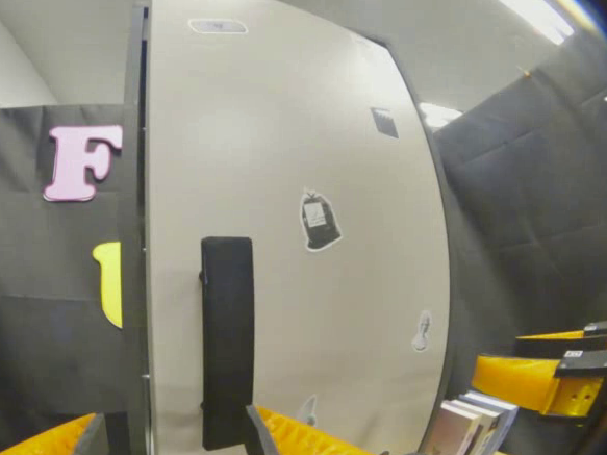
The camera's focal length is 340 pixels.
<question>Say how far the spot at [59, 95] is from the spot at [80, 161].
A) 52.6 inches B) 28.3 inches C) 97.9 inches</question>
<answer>C)</answer>
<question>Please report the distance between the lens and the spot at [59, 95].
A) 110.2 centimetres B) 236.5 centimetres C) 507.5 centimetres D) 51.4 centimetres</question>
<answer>B)</answer>
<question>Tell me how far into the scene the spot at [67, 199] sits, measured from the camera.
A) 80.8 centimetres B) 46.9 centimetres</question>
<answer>A)</answer>
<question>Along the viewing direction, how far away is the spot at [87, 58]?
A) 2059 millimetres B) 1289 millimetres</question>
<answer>A)</answer>
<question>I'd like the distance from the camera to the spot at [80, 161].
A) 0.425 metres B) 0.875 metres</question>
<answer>B)</answer>
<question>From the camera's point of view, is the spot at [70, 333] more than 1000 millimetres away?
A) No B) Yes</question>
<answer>A)</answer>
